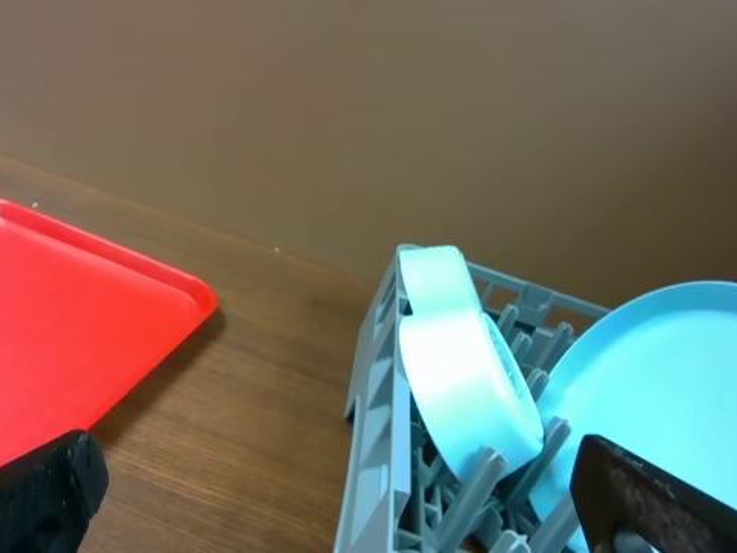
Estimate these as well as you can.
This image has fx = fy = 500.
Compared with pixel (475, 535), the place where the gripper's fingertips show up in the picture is higher.
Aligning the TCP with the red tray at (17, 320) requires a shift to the left.
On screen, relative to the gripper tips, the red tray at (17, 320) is higher.
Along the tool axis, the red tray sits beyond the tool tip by 25.6 cm.
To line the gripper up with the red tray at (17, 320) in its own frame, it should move 24.4 cm to the left and 11.7 cm down.
